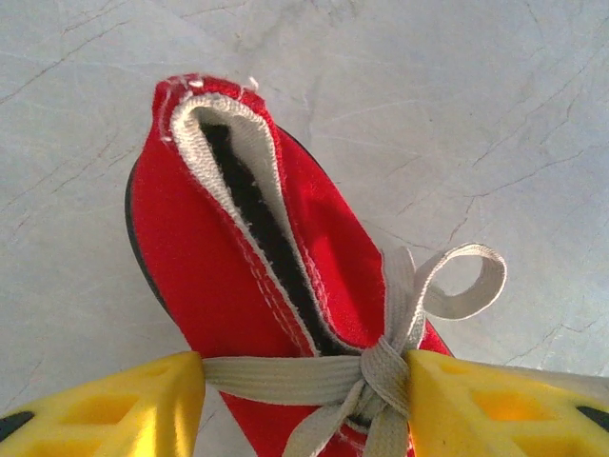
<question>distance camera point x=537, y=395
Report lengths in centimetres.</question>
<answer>6.7 centimeters</answer>
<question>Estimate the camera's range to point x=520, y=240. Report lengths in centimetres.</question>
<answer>19.3 centimeters</answer>
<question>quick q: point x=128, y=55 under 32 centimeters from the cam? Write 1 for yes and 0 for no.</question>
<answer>1</answer>
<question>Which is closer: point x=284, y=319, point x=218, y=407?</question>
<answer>Point x=284, y=319</answer>
